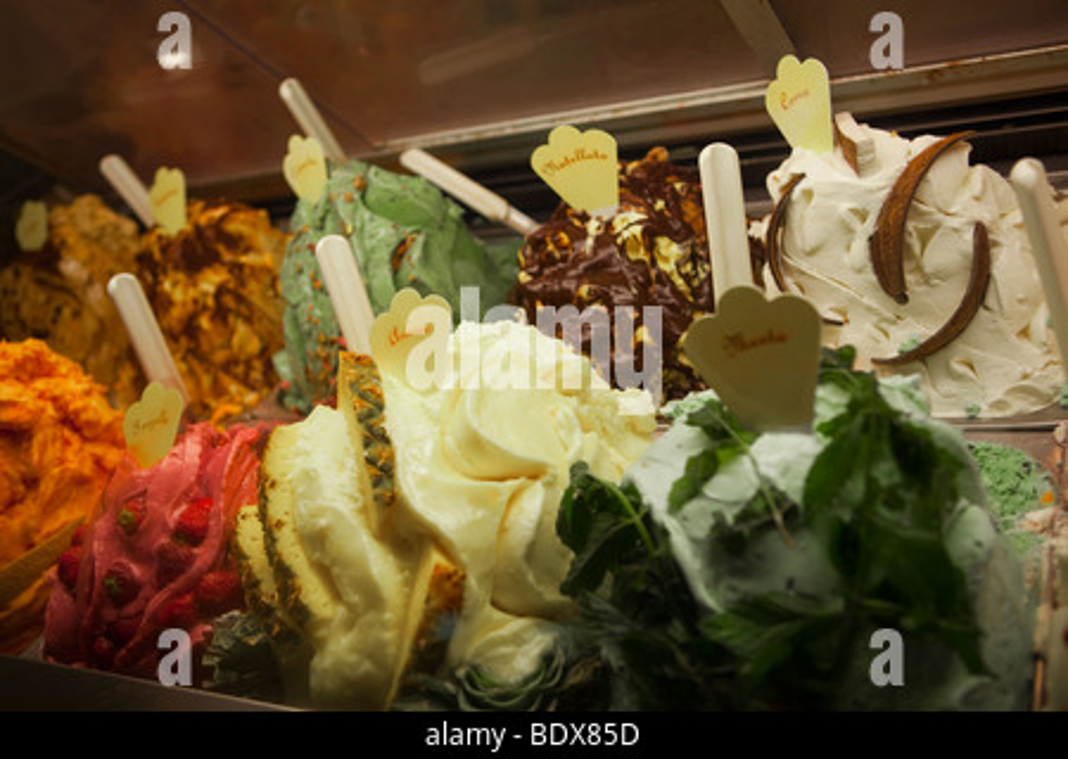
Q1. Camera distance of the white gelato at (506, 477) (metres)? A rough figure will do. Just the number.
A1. 0.65

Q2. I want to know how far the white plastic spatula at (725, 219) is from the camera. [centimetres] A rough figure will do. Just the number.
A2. 73

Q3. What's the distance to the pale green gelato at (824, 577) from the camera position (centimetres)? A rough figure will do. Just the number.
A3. 54

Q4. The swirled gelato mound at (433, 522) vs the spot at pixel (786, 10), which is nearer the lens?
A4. swirled gelato mound at (433, 522)

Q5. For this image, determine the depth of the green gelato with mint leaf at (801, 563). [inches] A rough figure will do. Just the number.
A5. 22

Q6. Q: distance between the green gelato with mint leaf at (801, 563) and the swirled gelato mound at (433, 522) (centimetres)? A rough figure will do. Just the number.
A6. 16

